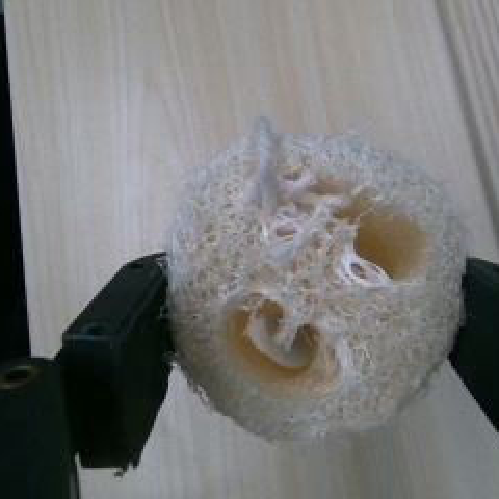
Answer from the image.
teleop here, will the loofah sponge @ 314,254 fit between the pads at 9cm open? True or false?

True

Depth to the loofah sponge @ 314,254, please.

Roughly 2.8in

